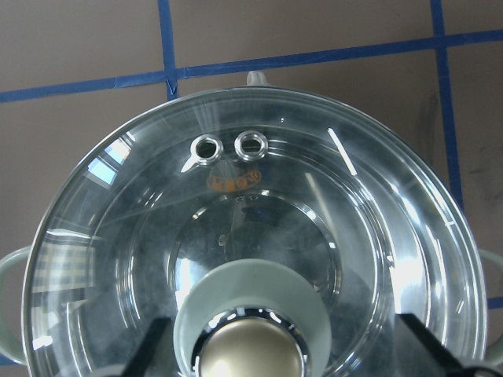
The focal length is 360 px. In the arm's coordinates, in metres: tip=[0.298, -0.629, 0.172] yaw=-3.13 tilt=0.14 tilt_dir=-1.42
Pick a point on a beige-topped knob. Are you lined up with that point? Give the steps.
Beige-topped knob: at (250, 347)
Spot straight below the gripper: (280, 322)
Error right in the image ≈ -0.012 m
Error up in the image ≈ 0.002 m
Image right, in the arm's axes = (cos(yaw), sin(yaw)) = (cos(-3.13), sin(-3.13)) = (-1.000, -0.012)
Image up, in the arm's axes = (-sin(yaw), cos(yaw)) = (0.012, -1.000)
Move = error right × image right + error up × image up = -0.012 × (-1.000, -0.012) + 0.002 × (0.012, -1.000) = (0.012, -0.002) m
Goal = tip + move = (0.298, -0.629) + (0.012, -0.002) = (0.310, -0.631) m
Distance to move = √(0.012² + (-0.002)²) = 0.012 m
Lined up (within 0.02 m)? 0.012 < 0.02, so yes
